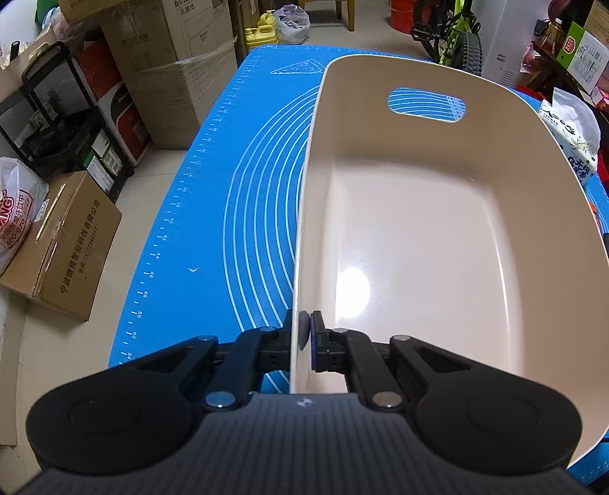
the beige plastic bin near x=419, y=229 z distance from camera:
25 centimetres
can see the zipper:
no
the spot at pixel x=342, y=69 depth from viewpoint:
20 centimetres
